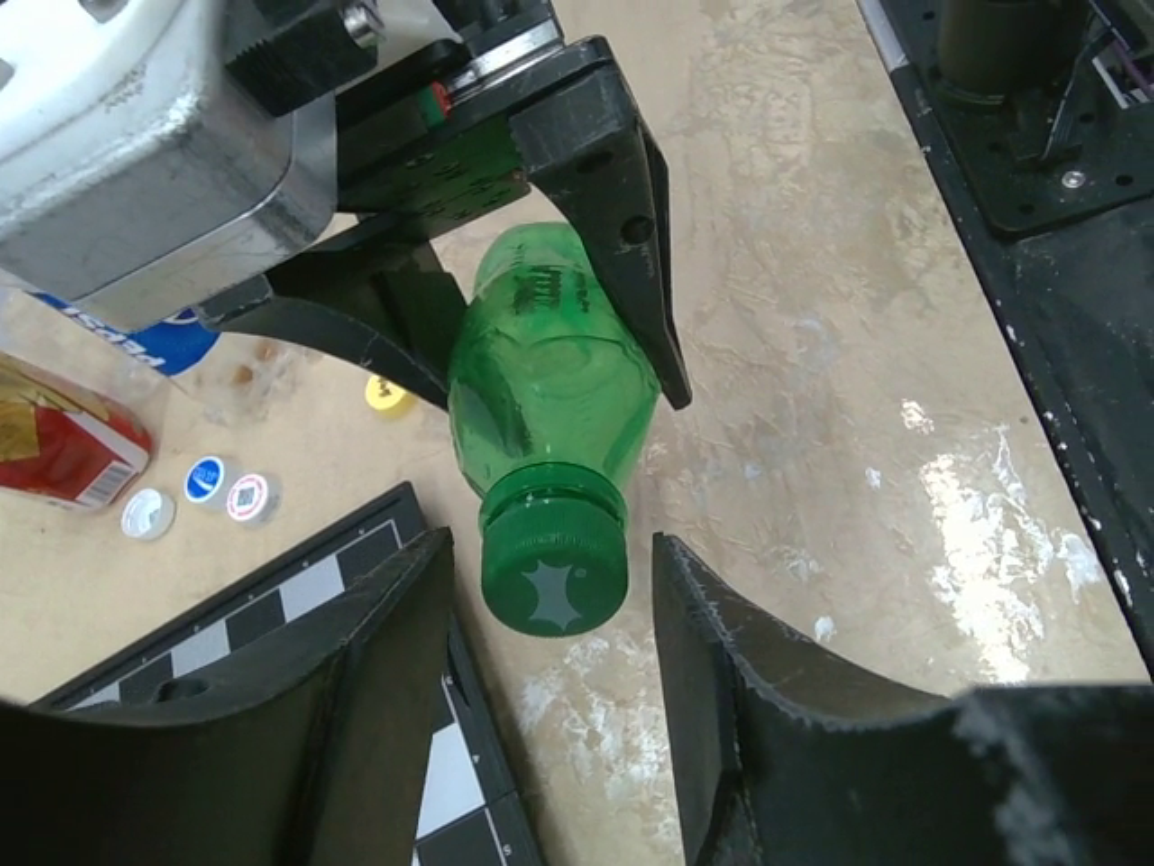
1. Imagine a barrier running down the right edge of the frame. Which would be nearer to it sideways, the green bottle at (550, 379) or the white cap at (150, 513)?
the green bottle
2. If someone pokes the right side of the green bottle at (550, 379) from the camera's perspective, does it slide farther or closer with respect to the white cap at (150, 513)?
closer
